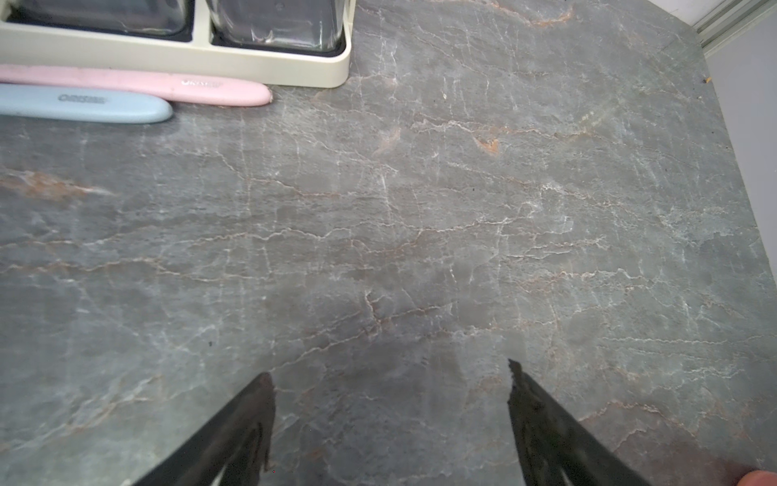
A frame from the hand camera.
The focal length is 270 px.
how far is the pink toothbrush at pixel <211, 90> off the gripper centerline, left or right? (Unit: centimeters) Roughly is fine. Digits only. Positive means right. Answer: -10
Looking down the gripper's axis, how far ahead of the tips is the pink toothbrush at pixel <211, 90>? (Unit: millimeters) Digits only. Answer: 100
